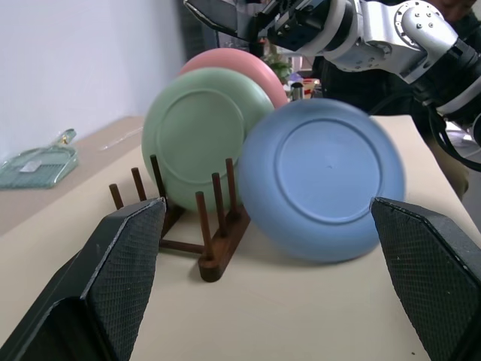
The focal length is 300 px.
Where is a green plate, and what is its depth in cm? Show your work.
Position in the image: (199, 120)
Edge pixels: (169, 198), (230, 70)
Size in pixels = √((230 - 169)² + (198 - 70)²) = 142 px
Physical size ≈ 17.9 cm
Depth = focal length · physical size / size in pixels = 300 · 17.9 / 142 = 37.8 cm
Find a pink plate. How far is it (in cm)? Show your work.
Position in the image: (237, 60)
Edge pixels: (195, 56), (283, 87)
Size in pixels = √((283 - 195)² + (87 - 56)²) = 93 px
Physical size ≈ 13.0 cm
Depth = focal length · physical size / size in pixels = 300 · 13.0 / 93 = 41.9 cm
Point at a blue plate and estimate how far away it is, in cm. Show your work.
Position in the image: (316, 161)
Edge pixels: (266, 235), (376, 125)
Size in pixels = √((376 - 266)² + (235 - 125)²) = 156 px
Physical size ≈ 17.1 cm
Depth = focal length · physical size / size in pixels = 300 · 17.1 / 156 = 32.9 cm
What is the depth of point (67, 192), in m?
0.493
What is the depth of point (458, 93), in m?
0.292
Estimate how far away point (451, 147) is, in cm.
33.4
